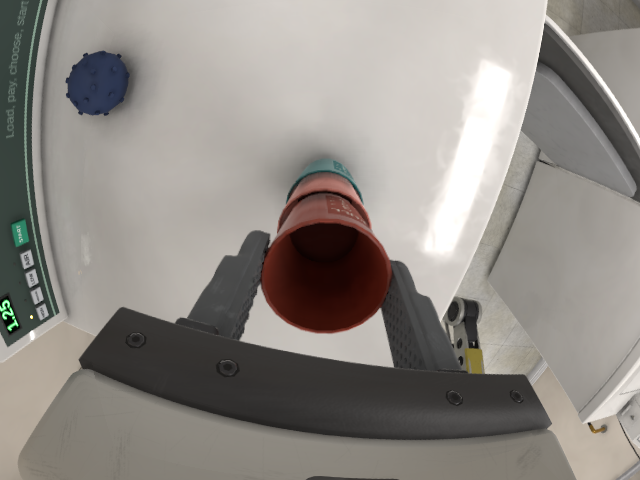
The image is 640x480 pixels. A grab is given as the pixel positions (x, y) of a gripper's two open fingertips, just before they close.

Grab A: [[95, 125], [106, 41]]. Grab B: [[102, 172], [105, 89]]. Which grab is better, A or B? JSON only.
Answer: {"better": "A", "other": "finger_hits_object"}

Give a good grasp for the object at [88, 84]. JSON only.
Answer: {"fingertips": [[98, 125], [107, 41]]}

